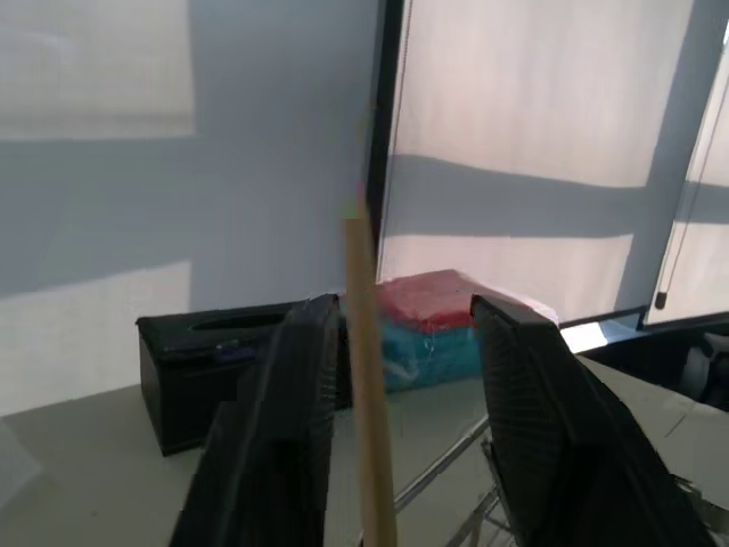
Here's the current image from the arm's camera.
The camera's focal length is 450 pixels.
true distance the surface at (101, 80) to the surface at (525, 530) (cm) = 67.3
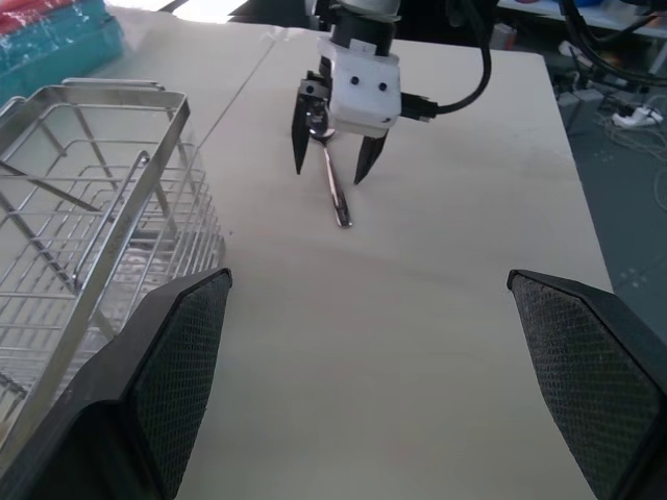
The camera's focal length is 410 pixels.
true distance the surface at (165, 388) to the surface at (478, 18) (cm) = 29.3
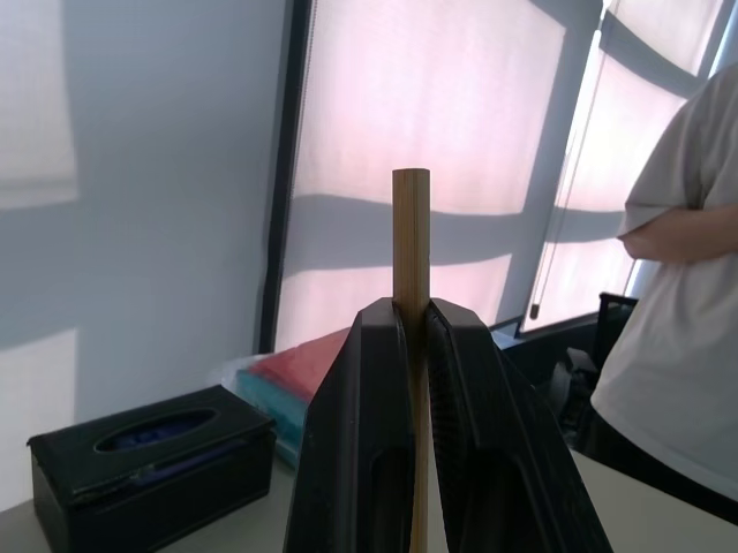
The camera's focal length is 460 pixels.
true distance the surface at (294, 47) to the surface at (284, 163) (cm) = 20.2
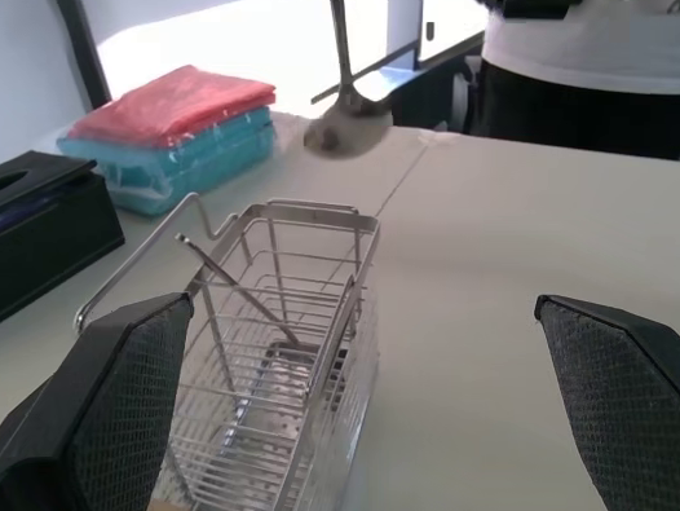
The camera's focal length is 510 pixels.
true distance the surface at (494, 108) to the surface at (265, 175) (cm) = 49.3
